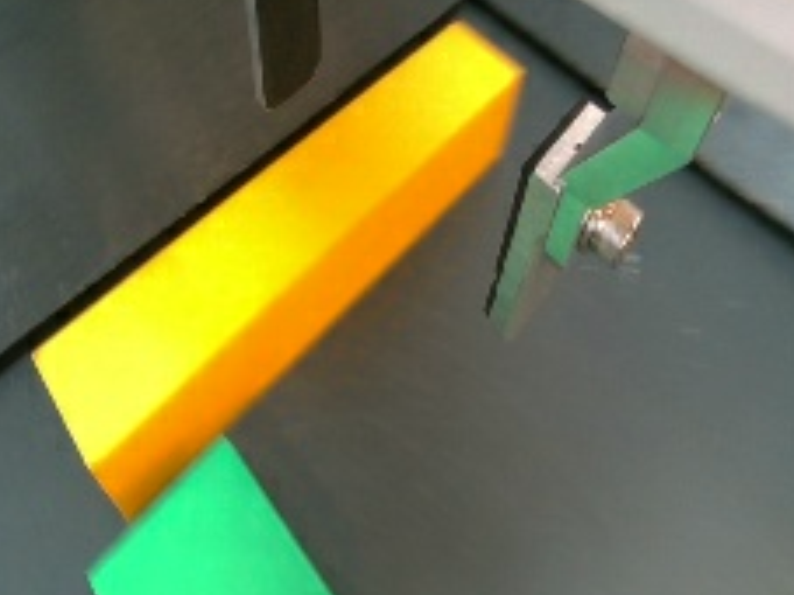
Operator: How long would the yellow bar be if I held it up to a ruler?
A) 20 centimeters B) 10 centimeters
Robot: A
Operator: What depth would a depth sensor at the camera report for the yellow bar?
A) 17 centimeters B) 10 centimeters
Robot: A
